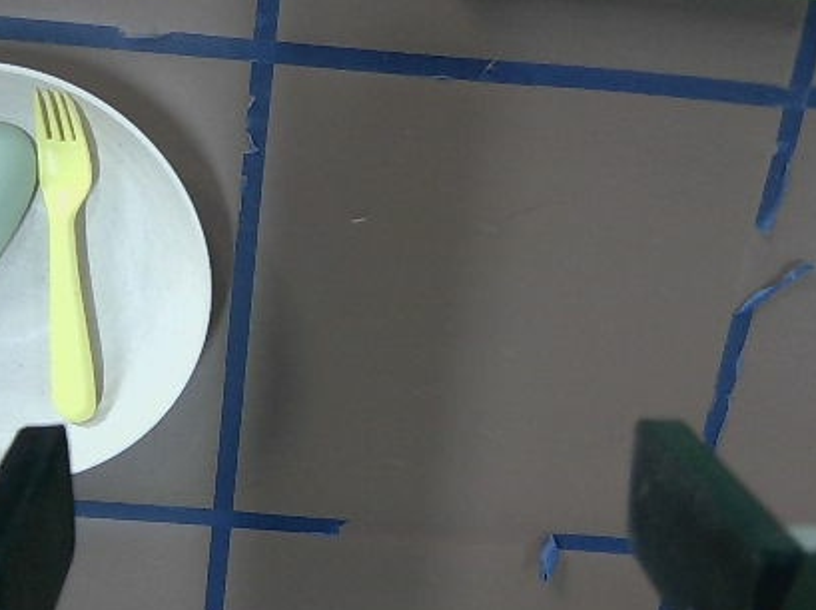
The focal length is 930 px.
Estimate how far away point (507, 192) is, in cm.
42.7
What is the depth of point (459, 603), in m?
0.488
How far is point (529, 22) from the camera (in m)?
0.406
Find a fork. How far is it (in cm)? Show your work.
Location: (58, 122)
Opposite edges: (60, 93), (80, 421)
Span in the image = √((80 - 60)² + (421 - 93)²) = 329 px
Physical span ≈ 15.5 cm
Distance = focal length × physical span / span in the image = 930 × 15.5 / 329 = 43.8 cm
